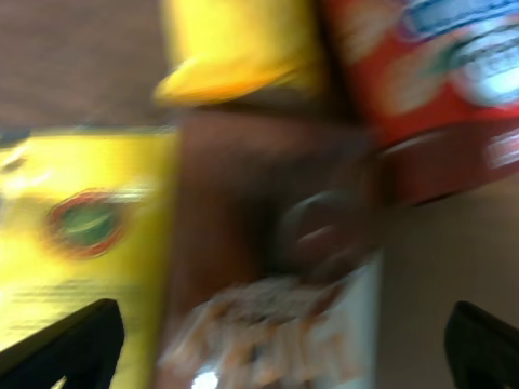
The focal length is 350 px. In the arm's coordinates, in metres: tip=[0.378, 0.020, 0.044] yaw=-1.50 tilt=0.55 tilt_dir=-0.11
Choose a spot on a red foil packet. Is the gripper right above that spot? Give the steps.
Red foil packet: pixel (475, 75)
Spot straight below the gripper: (270, 300)
Offset right in the image: about 0.066 m
Offset up in the image: about 0.077 m
Image right, in the arm's axes = (cos(yaw), sin(yaw)) = (cos(-1.50), sin(-1.50)) = (0.071, -0.997)
Image up, in the arm's axes = (-sin(yaw), cos(yaw)) = (0.997, 0.071)
Move = offset right * image right + offset up * image up = 0.066 * (0.071, -0.997) + 0.077 * (0.997, 0.071) = (0.081, -0.060) m
New position = tip + move = (0.378, 0.020) + (0.081, -0.060) = (0.459, -0.040) m
Distance to move = sqrt(0.081^2 + (-0.060)^2) = 0.101 m
Lined up (within 0.02 m)? 0.101 >= 0.02, so no
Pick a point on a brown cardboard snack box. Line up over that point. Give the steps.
Brown cardboard snack box: pixel (252, 205)
Spot straight below the gripper: (270, 300)
Offset right in the image: about -0.007 m
Offset up in the image: about 0.032 m
Image right, in the arm's axes = (cos(yaw), sin(yaw)) = (cos(-1.50), sin(-1.50)) = (0.071, -0.997)
Image up, in the arm's axes = (-sin(yaw), cos(yaw)) = (0.997, 0.071)
Move = offset right * image right + offset up * image up = -0.007 * (0.071, -0.997) + 0.032 * (0.997, 0.071) = (0.031, 0.009) m
New position = tip + move = (0.378, 0.020) + (0.031, 0.009) = (0.409, 0.029) m
Distance to move = sqrt(0.031^2 + 0.009^2) = 0.032 m
Lined up already (within 0.02 m)? 0.032 >= 0.02, so no
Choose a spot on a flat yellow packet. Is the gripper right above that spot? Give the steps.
Flat yellow packet: pixel (41, 238)
Spot straight below the gripper: (270, 300)
Offset right in the image: about -0.080 m
Offset up in the image: about 0.020 m
Image right, in the arm's axes = (cos(yaw), sin(yaw)) = (cos(-1.50), sin(-1.50)) = (0.071, -0.997)
Image up, in the arm's axes = (-sin(yaw), cos(yaw)) = (0.997, 0.071)
Move = offset right * image right + offset up * image up = -0.080 * (0.071, -0.997) + 0.020 * (0.997, 0.071) = (0.014, 0.081) m
New position = tip + move = (0.378, 0.020) + (0.014, 0.081) = (0.392, 0.101) m
Distance to move = sqrt(0.014^2 + 0.081^2) = 0.082 m
Lined up (within 0.02 m)? 0.082 >= 0.02, so no
